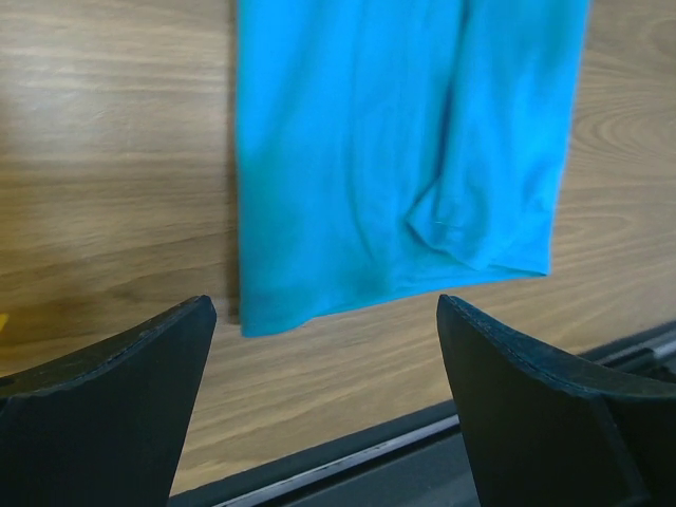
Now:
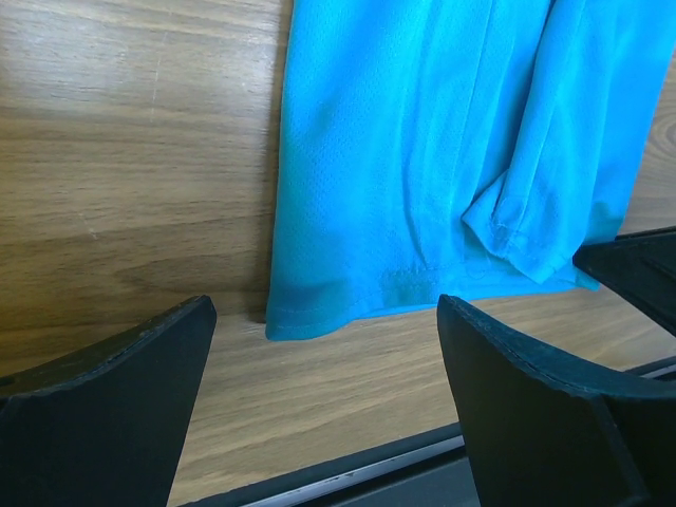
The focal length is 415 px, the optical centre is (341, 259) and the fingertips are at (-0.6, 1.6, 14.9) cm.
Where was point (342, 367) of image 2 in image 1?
[315, 360]
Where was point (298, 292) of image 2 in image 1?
[266, 293]
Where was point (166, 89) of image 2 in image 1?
[138, 136]
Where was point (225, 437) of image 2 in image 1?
[214, 429]
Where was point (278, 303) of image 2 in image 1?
[249, 305]
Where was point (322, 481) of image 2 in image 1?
[312, 470]
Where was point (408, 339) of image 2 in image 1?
[372, 331]
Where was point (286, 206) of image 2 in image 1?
[248, 221]
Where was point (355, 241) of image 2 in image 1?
[312, 247]
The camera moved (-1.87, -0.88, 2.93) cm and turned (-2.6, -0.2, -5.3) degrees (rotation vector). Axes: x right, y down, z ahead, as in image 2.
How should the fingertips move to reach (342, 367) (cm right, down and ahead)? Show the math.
In image 1: (315, 360)
Lens distortion: small
With the camera's turn undone = (315, 360) rotated by (2.6, 0.2, 5.3) degrees = (308, 338)
Parallax in x = 308 - 342 = -34 px
Pixels from centre = 308 - 341 = -33 px
Depth = (focal length × move right - pixels from centre × move ahead) / parallax = (415 × (-1.87) - (-33) × 2.93) / (-34) = (-776.05 - (-96.69)) / (-34) = -679.36 / (-34) = 20.0 cm
Right of the camera = (x - centre x) × depth / focal length = (342 - 341) × 20.0 / 415 = 0.0 cm
Down from the camera = (y - centre y) × depth / focal length = (367 - 259) × 20.0 / 415 = 5.2 cm
From the fingertips = (right, down, depth) - fingertips = (0.0, 5.2, 20.0) - (-0.6, 1.6, 14.9) = (0.6, 3.6, 5.1) cm
Between the fingers? no
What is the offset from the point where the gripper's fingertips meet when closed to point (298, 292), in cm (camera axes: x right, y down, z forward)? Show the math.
In image 1: (266, 293)
Lens distortion: small
With the camera's turn undone = (266, 293) rotated by (2.6, 0.2, 5.3) degrees = (266, 267)
Parallax in x = 266 - 298 = -32 px
Pixels from centre = 266 - 341 = -75 px
Depth = (focal length × move right - pixels from centre × move ahead) / parallax = (415 × (-1.87) - (-75) × 2.93) / (-32) = (-776.05 - (-219.75)) / (-32) = -556.3 / (-32) = 17.4 cm
Right of the camera = (x - centre x) × depth / focal length = (298 - 341) × 17.4 / 415 = -1.8 cm
Down from the camera = (y - centre y) × depth / focal length = (292 - 259) × 17.4 / 415 = 1.4 cm
From the fingertips = (right, down, depth) - fingertips = (-1.8, 1.4, 17.4) - (-0.6, 1.6, 14.9) = (-1.2, -0.2, 2.5) cm
Between the fingers? no
